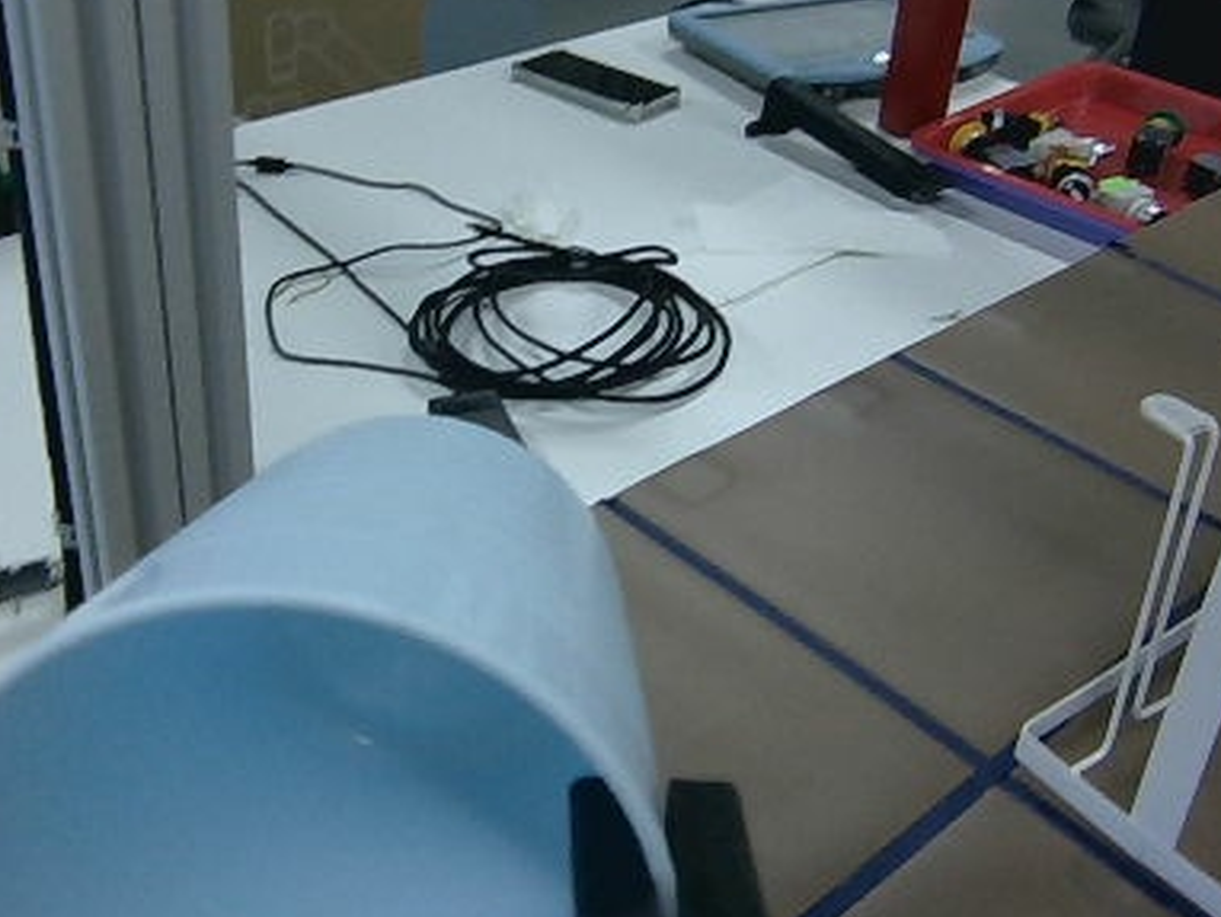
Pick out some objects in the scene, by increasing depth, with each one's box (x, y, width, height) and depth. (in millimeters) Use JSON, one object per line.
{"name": "black cable coil", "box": [409, 243, 320, 160], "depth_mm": 1045}
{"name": "smartphone", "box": [511, 48, 170, 73], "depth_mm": 1456}

